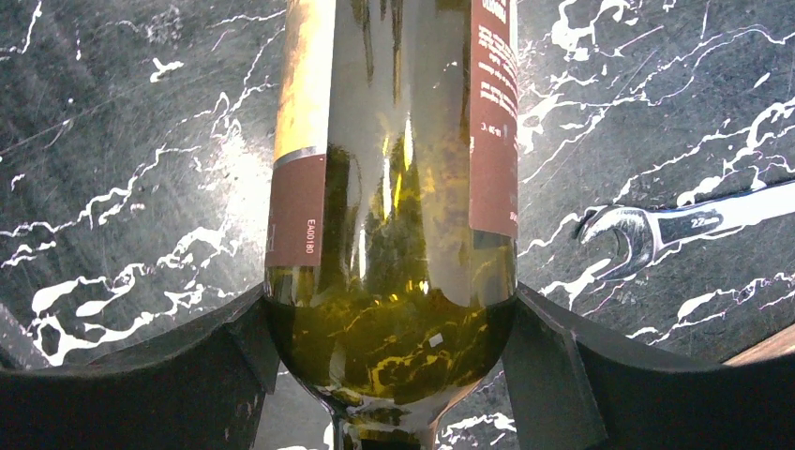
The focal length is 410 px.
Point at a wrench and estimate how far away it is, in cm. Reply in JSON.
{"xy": [652, 232], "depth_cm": 23.2}
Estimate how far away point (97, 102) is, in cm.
18.7
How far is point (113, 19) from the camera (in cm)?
18.0
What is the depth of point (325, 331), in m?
0.093
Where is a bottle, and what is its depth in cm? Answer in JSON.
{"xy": [393, 229], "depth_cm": 9.3}
